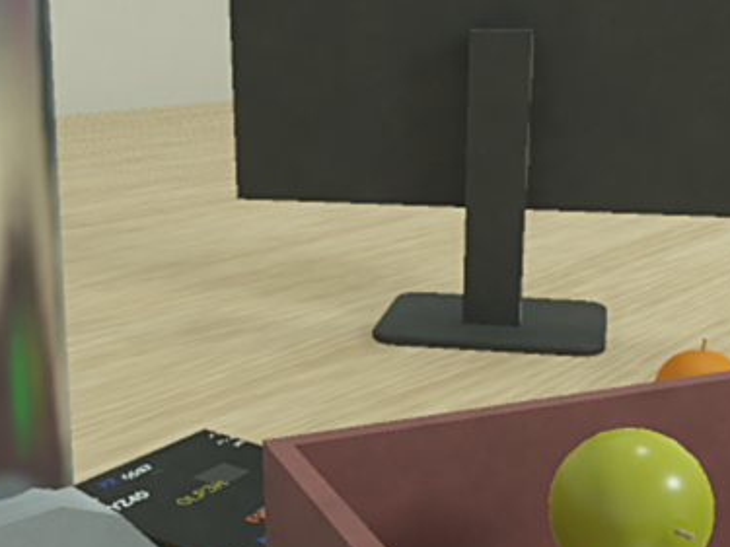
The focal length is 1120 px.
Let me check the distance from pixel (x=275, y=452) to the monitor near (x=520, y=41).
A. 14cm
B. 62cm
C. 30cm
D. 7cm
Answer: B. 62cm
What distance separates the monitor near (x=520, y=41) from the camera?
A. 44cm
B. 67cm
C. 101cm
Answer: C. 101cm
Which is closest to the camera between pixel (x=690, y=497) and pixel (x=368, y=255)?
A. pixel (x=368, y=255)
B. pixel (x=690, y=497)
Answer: B. pixel (x=690, y=497)
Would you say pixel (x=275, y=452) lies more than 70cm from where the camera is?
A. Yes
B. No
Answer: B. No
